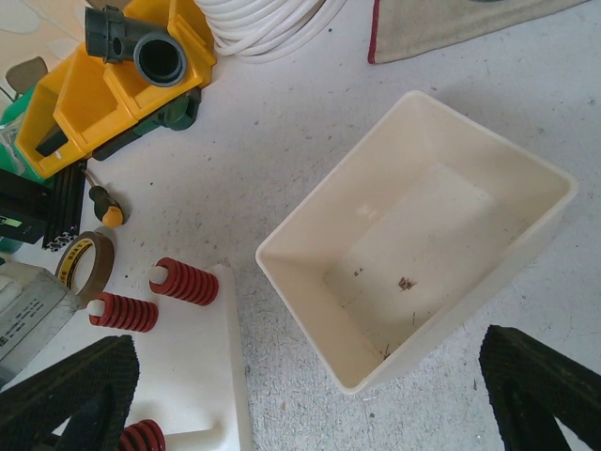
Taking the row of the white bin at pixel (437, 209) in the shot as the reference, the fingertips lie below it.
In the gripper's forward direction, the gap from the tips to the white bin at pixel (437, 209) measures 17 cm.
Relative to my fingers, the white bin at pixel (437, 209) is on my right.
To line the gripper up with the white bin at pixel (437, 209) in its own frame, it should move 9 cm right and 3 cm down.
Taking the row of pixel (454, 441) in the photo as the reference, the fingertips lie above it.
